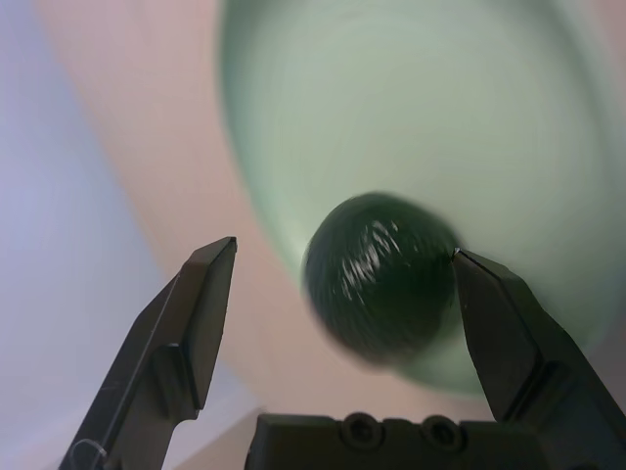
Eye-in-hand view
Q1. Looking at this photo, what's the depth of the mint green plate seen at (440,117)? Reply in plain English.
A1. The mint green plate seen at (440,117) sits 13.3cm from the camera.

Q2. Depth-wise, point (290,203) or the dark green avocado seen at (381,279): which comes first? Reply in plain English.
A2. Out of point (290,203) and the dark green avocado seen at (381,279), closest to the camera is the dark green avocado seen at (381,279).

Q3. Where along the depth axis is point (386,60), counting from the camera? Reply in plain English.
A3. The camera is separated from point (386,60) by 13.9cm.

Q4. Say the depth of point (152,328). Reply in plain English.
A4. In this image, the depth of point (152,328) is roughly 8.1cm.

